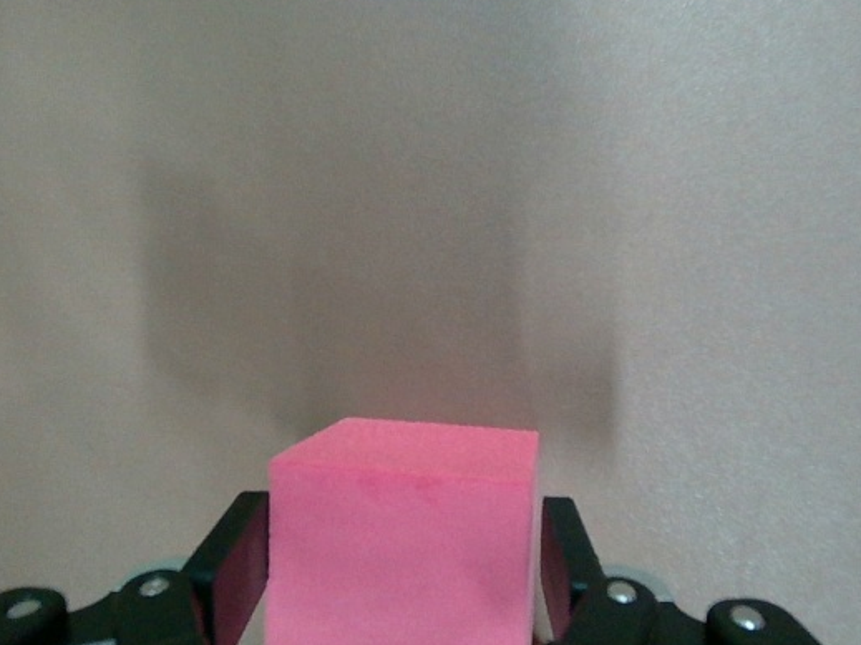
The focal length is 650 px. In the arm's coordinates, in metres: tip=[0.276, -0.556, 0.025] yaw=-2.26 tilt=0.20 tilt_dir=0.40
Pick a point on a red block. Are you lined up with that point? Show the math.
Red block: pixel (403, 559)
Where the gripper would land: (406, 543)
Error right in the image ≈ 0.005 m
Error up in the image ≈ 0.004 m
Image right, in the arm's axes = (cos(yaw), sin(yaw)) = (cos(-2.26), sin(-2.26)) = (-0.636, -0.772)
Image up, in the arm's axes = (-sin(yaw), cos(yaw)) = (0.772, -0.636)
Move = error right × image right + error up × image up = 0.005 × (-0.636, -0.772) + 0.004 × (0.772, -0.636) = (0.000, -0.006) m
Goal = tip + move = (0.276, -0.556) + (0.000, -0.006) = (0.276, -0.562) m
Length of the move = √(0.000² + (-0.006)²) = 0.006 m
Lined up (within 0.02 m)? 0.006 < 0.02, so yes
